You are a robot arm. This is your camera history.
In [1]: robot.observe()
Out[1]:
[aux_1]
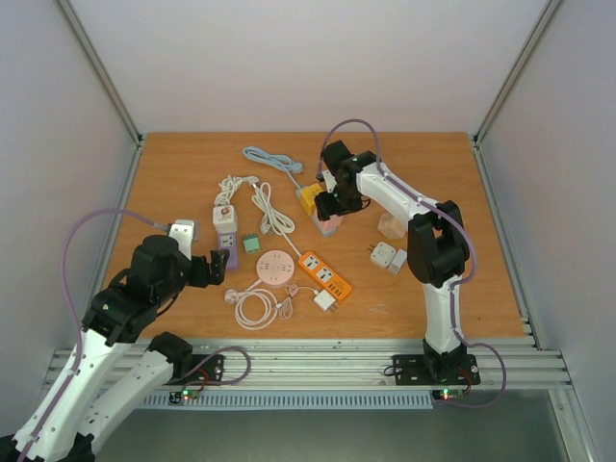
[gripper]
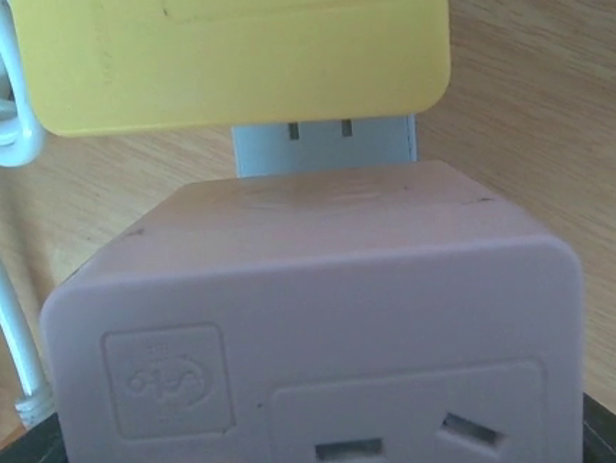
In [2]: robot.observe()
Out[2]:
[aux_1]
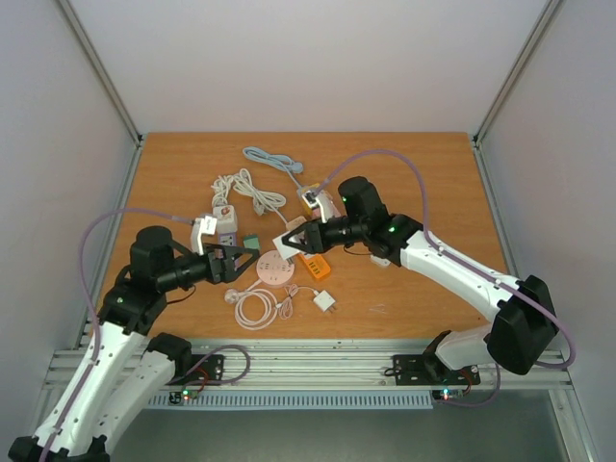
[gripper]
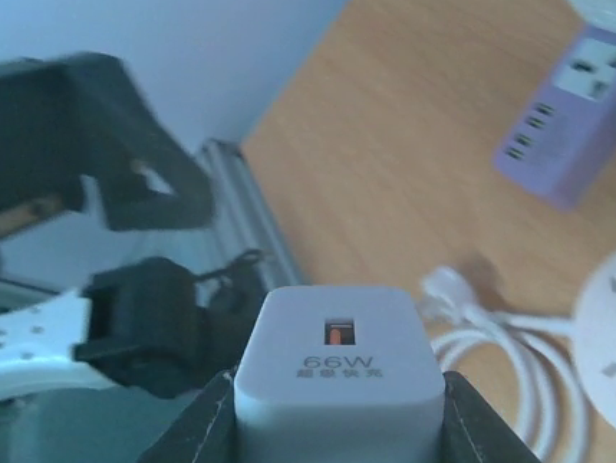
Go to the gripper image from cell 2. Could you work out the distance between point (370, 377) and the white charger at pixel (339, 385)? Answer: 0.5 centimetres.
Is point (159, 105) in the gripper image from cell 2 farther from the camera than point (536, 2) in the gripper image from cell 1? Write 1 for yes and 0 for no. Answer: 1
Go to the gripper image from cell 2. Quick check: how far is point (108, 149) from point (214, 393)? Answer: 15.3 centimetres.
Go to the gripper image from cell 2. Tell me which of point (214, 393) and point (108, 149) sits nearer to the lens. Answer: Point (214, 393).
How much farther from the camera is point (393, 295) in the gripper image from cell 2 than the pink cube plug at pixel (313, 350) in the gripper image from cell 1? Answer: 4.9 centimetres.
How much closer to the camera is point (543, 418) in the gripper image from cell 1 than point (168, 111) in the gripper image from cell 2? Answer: 60.7 centimetres.
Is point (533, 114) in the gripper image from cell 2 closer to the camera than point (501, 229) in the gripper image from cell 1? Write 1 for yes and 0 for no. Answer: 0
